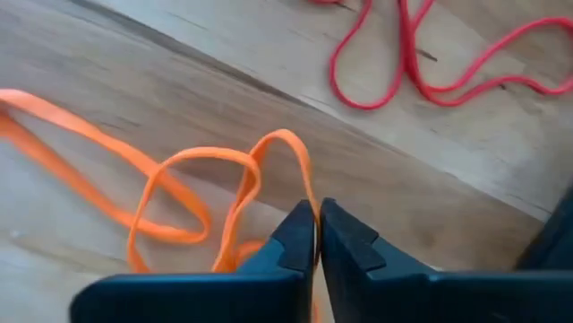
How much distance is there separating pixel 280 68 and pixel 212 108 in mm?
29

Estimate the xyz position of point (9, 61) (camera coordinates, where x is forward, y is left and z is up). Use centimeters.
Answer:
(9.2, 9.0, 3.2)

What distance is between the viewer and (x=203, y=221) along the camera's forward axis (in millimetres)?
116

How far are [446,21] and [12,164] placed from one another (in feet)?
0.546

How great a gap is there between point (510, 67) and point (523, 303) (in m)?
0.121

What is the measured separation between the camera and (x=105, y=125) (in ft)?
0.333

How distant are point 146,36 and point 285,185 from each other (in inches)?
2.85

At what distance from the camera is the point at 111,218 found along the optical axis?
0.111 metres

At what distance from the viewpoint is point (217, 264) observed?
0.395ft

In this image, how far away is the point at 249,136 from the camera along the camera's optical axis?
0.111m

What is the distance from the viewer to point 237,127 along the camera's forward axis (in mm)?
110

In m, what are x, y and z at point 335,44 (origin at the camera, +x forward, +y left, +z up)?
(0.107, -0.016, 0.043)

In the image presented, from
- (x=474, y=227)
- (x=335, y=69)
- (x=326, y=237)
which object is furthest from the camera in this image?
(x=474, y=227)

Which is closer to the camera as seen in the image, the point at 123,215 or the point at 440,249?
the point at 123,215

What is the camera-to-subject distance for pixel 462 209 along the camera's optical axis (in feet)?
0.454

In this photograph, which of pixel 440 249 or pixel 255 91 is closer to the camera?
pixel 255 91

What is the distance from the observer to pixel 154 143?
0.348 ft
